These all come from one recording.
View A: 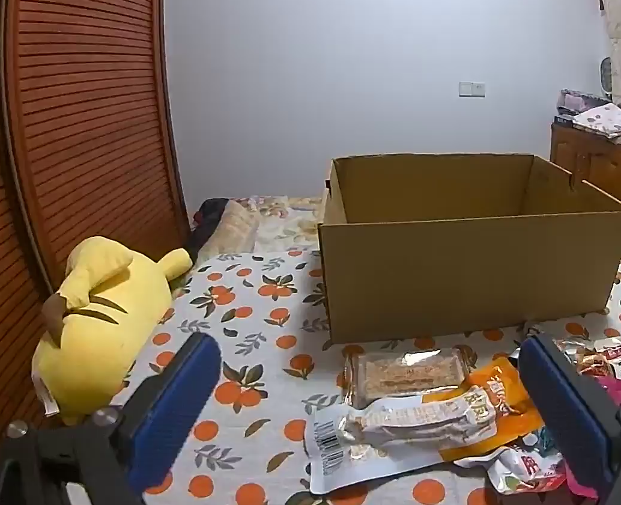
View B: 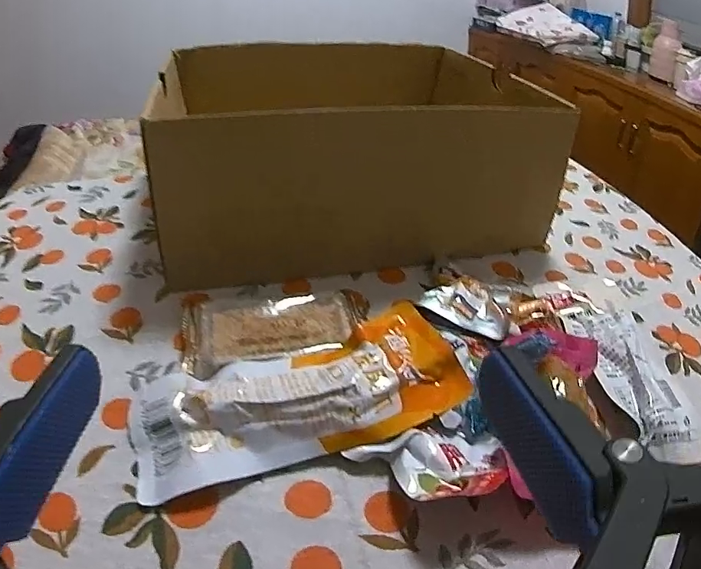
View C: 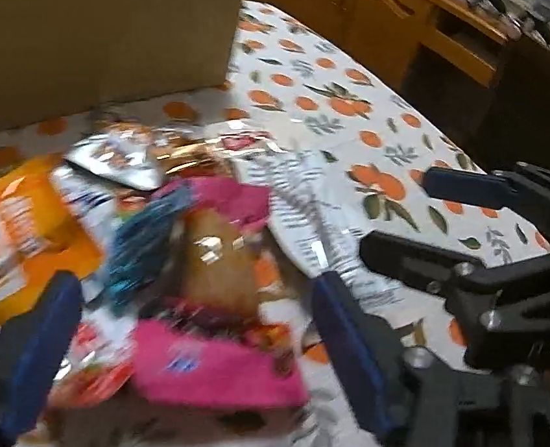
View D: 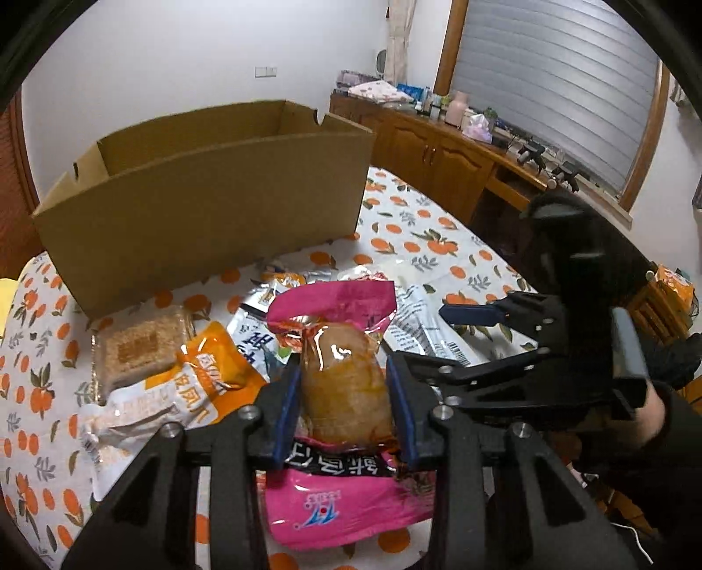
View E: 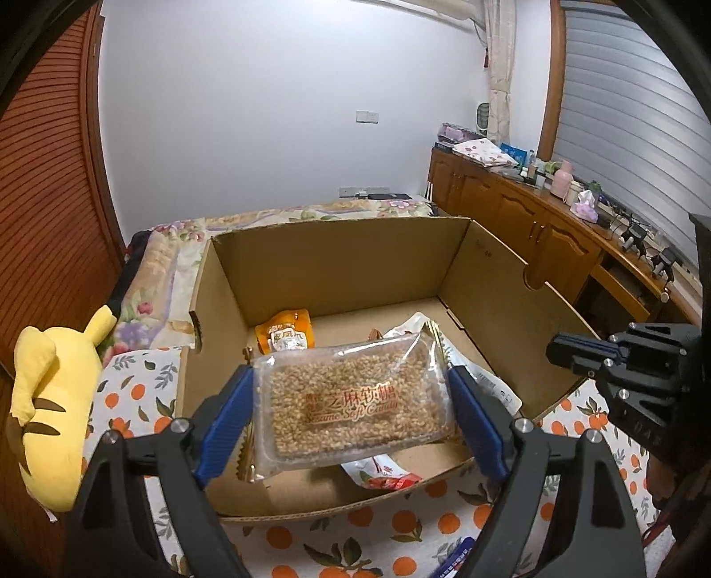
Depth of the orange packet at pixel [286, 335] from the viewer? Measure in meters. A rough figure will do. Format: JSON {"result_m": 0.28}
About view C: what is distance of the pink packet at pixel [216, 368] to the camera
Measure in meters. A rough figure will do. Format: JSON {"result_m": 0.14}
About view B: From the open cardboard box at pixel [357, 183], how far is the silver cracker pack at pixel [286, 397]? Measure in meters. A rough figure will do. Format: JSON {"result_m": 0.14}
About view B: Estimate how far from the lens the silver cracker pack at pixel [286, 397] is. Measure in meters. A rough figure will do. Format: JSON {"result_m": 0.21}
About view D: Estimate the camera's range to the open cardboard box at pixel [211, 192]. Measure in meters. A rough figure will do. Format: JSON {"result_m": 0.18}
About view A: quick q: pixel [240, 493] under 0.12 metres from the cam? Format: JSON {"result": false}
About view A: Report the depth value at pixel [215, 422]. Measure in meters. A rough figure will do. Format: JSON {"result_m": 0.27}
